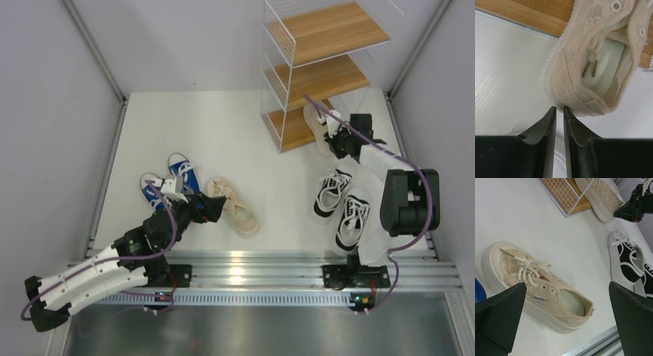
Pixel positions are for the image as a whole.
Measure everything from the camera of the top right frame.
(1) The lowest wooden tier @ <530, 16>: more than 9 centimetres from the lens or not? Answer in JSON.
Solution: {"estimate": true}
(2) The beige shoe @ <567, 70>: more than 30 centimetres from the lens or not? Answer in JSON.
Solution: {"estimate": false}
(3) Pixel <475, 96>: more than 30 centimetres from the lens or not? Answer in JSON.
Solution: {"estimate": false}
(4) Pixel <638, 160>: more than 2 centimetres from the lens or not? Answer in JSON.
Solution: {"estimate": true}
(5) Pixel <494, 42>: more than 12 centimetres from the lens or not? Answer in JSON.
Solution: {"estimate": true}
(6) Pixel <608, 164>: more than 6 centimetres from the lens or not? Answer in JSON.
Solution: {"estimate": false}
